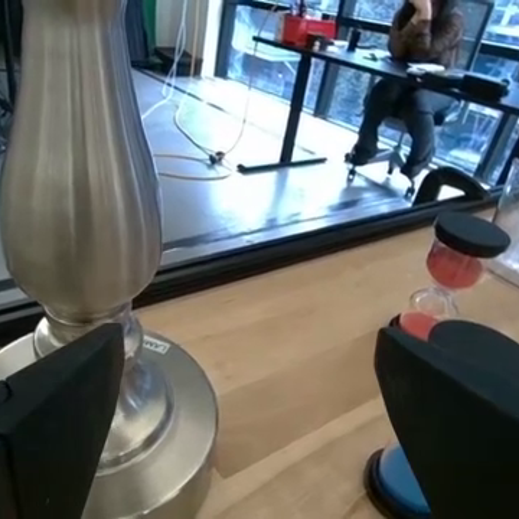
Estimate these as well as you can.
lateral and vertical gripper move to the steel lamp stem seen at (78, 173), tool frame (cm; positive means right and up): [-4.9, 3.3]
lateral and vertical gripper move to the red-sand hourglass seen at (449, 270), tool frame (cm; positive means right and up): [14.9, -5.2]
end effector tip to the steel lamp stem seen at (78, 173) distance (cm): 7.5
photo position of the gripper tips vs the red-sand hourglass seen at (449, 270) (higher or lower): lower
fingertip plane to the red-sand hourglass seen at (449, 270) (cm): 18.9
